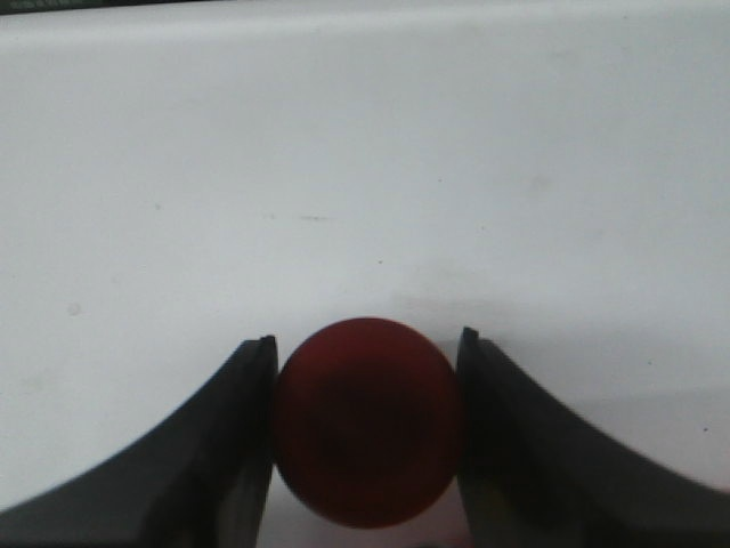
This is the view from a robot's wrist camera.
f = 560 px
Input: Pick the nearer of pixel (220, 202) and the red button at (367, 419).
Output: the red button at (367, 419)
Input: Pick the nearer of pixel (46, 468) and pixel (72, 45).
Output: pixel (46, 468)
Input: Estimate the distance between the camera and pixel (170, 85). (Unit: metres)
Output: ~0.195 meters
Input: how far away is pixel (551, 159) from the camera in this shot
(Unit: metres)
Output: ~0.190 meters
Input: Depth of pixel (16, 71) from the viewer? (Unit: metres)
Output: ~0.195 meters
